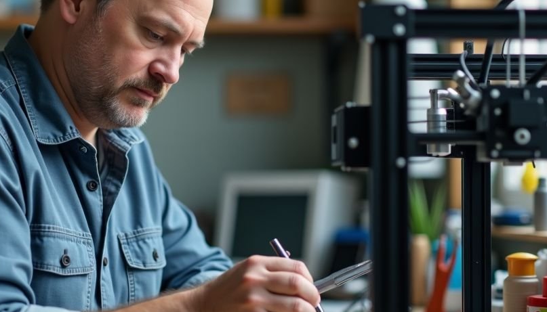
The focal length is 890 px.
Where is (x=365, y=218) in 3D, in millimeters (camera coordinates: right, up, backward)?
(292, -199, -2860)

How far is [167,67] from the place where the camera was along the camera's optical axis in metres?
1.41

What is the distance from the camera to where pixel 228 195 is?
2880mm

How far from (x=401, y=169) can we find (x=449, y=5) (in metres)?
1.69

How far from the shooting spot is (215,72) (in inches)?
126

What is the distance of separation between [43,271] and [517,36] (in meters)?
0.71

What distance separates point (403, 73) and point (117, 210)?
2.30ft

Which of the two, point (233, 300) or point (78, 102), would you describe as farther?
point (78, 102)

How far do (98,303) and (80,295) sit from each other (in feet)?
0.24

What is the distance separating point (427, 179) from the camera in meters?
2.92

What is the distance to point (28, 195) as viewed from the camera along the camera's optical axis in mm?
1217

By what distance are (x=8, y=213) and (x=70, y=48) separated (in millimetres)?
397

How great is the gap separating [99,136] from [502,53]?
690 mm

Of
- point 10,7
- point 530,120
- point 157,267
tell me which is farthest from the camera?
point 10,7

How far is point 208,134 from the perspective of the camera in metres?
3.21

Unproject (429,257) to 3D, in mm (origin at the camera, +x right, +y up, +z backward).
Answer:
(402, -262, -2319)

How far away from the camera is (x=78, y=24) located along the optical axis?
4.64 feet

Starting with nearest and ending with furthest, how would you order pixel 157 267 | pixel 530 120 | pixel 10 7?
pixel 530 120
pixel 157 267
pixel 10 7

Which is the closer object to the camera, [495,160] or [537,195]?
[495,160]

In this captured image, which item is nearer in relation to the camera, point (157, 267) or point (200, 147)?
point (157, 267)

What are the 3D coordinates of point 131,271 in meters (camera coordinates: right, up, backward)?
(-0.24, -0.19, -1.47)

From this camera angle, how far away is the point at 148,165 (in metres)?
1.65

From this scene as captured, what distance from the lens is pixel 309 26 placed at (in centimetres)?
304
